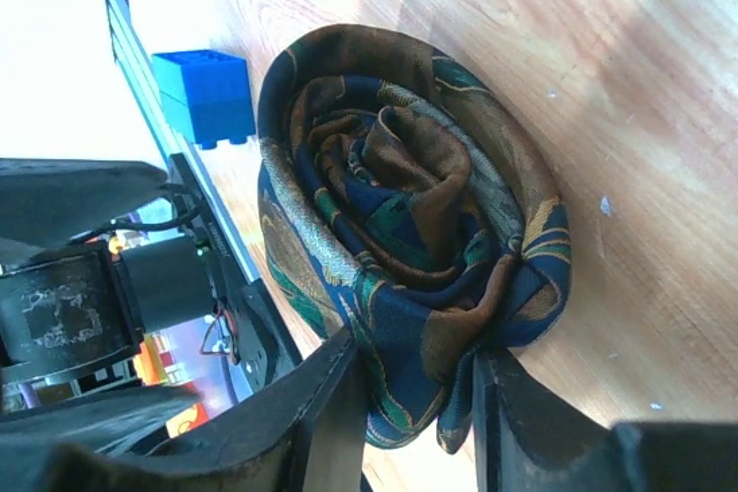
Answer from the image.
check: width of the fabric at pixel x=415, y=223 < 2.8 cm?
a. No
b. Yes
a. No
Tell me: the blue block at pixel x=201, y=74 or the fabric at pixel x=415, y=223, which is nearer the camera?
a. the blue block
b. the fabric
b. the fabric
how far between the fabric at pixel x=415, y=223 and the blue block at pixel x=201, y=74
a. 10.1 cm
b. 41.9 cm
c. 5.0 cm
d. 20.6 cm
d. 20.6 cm
